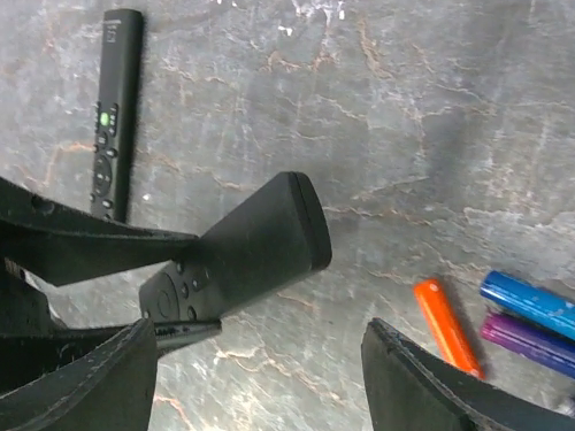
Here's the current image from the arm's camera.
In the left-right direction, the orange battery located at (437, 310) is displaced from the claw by 6.7 cm to the right.
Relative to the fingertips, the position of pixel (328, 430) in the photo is lower.
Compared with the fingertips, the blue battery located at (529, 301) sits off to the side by 8.9 cm to the right.
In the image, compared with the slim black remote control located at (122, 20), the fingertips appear lower.
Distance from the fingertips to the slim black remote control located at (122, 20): 27.0 cm.
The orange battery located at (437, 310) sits 18.9 cm from the camera.
